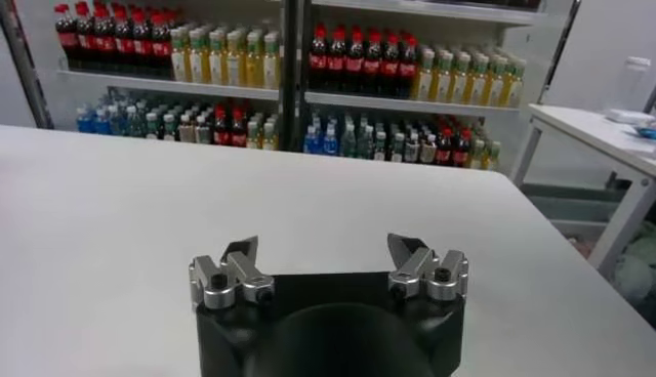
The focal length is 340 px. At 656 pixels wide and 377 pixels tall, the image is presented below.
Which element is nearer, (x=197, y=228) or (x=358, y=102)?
(x=197, y=228)

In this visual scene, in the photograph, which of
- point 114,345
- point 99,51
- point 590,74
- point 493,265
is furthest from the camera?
point 590,74

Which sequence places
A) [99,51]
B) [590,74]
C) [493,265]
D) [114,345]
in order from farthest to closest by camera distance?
[590,74] → [99,51] → [493,265] → [114,345]

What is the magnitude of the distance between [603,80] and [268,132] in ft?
6.07

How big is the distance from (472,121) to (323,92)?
702 mm

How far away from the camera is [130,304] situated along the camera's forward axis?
308 mm

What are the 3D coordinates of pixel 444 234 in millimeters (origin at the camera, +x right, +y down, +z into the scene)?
(150, 59, 448)

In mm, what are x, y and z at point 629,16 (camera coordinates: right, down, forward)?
(1506, -874, 1689)

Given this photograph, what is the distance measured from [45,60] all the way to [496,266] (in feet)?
5.28

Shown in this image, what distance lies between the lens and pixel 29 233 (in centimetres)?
38.0

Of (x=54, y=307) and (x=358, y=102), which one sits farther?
(x=358, y=102)

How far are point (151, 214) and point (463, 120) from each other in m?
1.43

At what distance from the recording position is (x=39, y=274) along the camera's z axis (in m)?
0.33

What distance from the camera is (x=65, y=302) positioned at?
11.94 inches

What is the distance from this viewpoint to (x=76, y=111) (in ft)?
4.57

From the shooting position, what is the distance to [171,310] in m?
0.31

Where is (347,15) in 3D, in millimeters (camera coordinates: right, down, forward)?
(71, -763, 1466)

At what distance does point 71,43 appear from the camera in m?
1.25

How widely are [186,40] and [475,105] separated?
116.4cm

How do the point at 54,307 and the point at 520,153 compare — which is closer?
the point at 54,307

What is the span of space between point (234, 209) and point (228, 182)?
0.08 m

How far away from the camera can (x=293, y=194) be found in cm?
51.1

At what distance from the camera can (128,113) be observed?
136.1 cm
